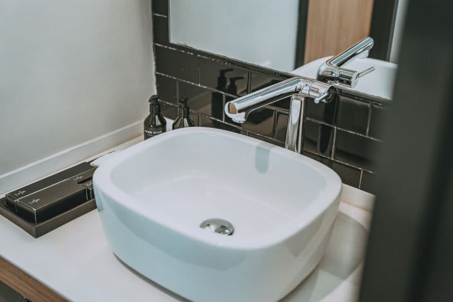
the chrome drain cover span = 0.2 ft
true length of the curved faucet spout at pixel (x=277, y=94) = 0.7 ft
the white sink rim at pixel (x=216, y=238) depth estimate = 4.0 ft
